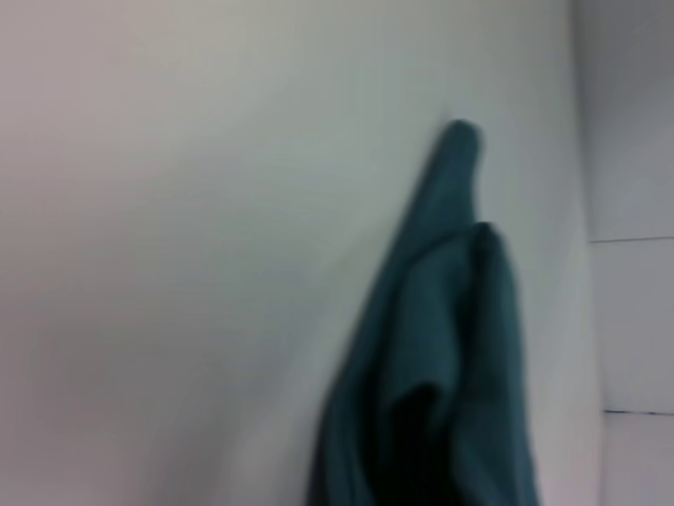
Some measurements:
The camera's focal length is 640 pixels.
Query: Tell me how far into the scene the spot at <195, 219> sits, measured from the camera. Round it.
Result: The depth is 14 cm.
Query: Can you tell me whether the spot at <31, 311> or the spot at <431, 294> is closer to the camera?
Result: Going with the spot at <31, 311>.
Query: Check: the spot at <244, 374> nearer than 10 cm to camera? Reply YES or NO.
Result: NO
